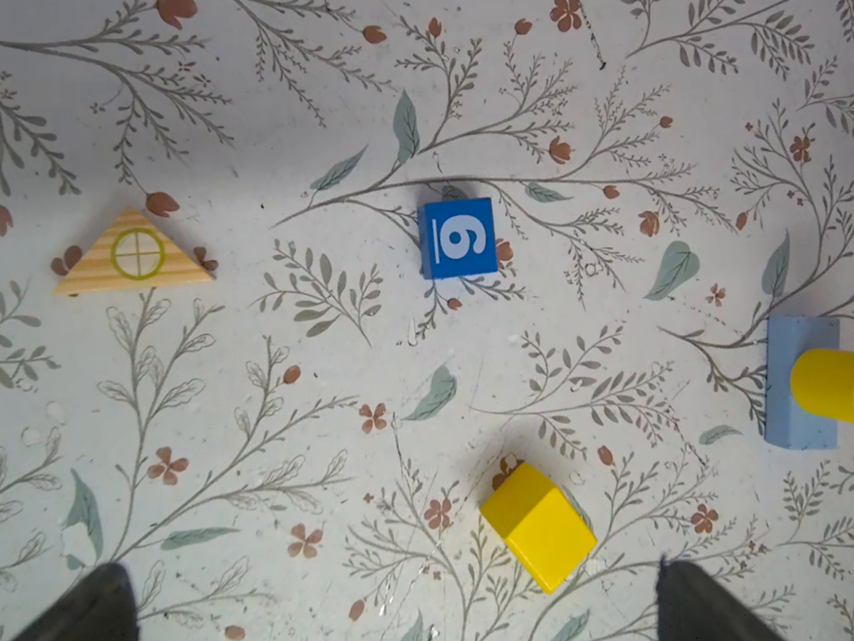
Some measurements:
Looking at the grained triangle and the yellow cylinder, the one lying farther from the gripper's fingertips is the yellow cylinder.
Left/right direction to push the yellow cylinder to the yellow cube at (527, 512): left.
For the yellow cube at (527, 512) versus the yellow cylinder in the camera frame, the vertical direction is down.
